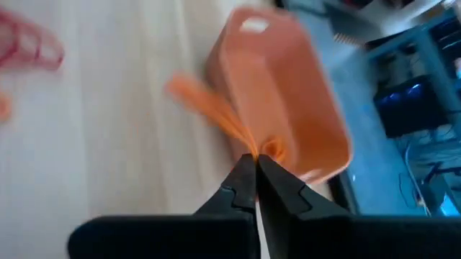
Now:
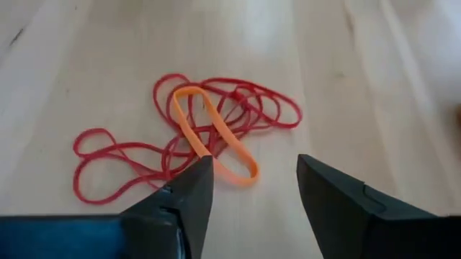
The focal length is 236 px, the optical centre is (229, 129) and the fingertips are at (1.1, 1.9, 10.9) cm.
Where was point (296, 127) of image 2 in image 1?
[60, 67]
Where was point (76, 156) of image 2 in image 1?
out of view
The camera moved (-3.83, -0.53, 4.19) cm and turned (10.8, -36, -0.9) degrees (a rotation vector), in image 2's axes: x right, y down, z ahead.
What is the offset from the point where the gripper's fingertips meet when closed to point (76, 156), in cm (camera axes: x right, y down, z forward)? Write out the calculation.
In image 1: out of view, so can't triangulate
Estimated depth ≈ 15.1 cm
Right of the camera = (x - centre x) × depth / focal length = (76 - 229) × 15.1 / 236 = -9.8 cm
Down from the camera = (y - centre y) × depth / focal length = (156 - 129) × 15.1 / 236 = 1.7 cm
Offset = (right, down, depth) - fingertips = (-9.8, 1.7, 15.1) - (1.1, 1.9, 10.9) = (-10.9, -0.2, 4.2) cm
Would the fingertips close on that exact spot? no
